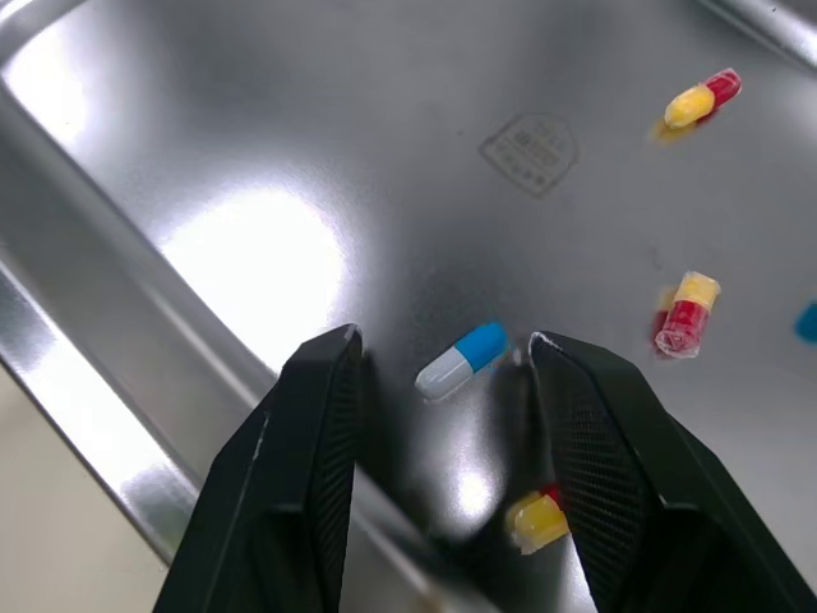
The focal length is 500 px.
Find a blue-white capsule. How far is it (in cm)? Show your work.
Location: (483, 344)
Edge pixels: (421, 391), (503, 329)
Size in pixels = sqrt((503 - 421)^2 + (391 - 329)^2) = 103 px
True size: about 2.2 cm
Depth = focal length * true size / size in pixels = 500 * 2.2 / 103 = 10.7 cm
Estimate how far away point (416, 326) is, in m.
0.11
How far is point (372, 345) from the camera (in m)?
0.11
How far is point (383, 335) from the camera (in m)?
0.11
